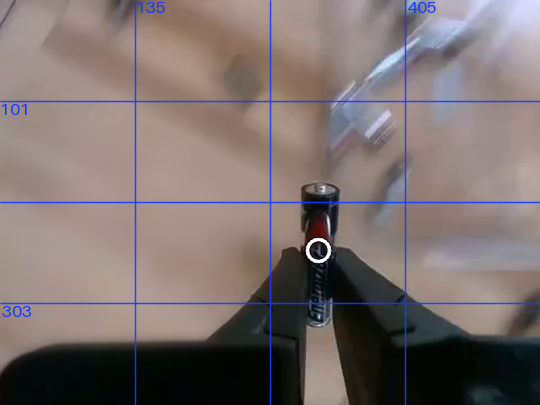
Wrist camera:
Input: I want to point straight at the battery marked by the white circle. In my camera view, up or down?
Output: Up, toward the battery marked by the white circle.
